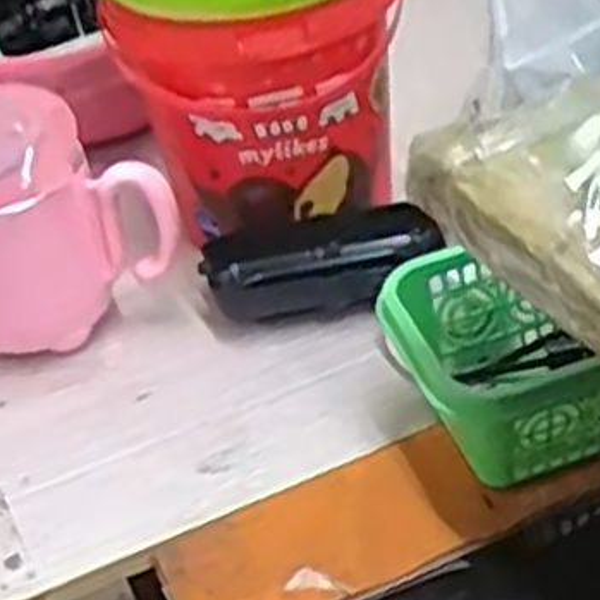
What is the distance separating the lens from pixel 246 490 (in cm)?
46.3

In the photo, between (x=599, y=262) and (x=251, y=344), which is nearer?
(x=599, y=262)

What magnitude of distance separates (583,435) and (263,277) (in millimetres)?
188

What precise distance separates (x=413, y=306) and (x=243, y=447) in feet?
0.297

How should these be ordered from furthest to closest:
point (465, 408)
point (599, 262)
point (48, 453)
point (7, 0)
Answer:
1. point (7, 0)
2. point (48, 453)
3. point (465, 408)
4. point (599, 262)

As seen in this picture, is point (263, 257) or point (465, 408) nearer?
point (465, 408)

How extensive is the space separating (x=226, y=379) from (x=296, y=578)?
0.125 metres

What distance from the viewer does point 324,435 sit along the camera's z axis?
0.476 metres

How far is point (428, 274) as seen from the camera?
461 mm

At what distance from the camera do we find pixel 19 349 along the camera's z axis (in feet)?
1.793

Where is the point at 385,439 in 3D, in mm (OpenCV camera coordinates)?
(34, 55, 472)

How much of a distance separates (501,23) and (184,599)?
0.821 feet

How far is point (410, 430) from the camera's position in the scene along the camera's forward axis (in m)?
0.472

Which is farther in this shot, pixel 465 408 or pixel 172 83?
pixel 172 83

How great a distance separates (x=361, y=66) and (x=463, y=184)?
18.9 cm

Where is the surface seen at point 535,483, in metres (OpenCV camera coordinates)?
(0.086, 0.067, 0.430)

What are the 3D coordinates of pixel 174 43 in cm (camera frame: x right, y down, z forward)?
(-5.2, -10.7, 51.8)

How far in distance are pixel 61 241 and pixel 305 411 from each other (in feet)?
0.407

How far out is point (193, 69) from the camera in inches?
20.68

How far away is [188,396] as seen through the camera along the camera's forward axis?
1.685 ft

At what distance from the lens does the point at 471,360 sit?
48.3 centimetres

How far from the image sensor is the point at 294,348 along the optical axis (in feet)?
1.722

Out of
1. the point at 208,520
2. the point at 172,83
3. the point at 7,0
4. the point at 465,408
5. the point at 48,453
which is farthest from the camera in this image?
the point at 7,0
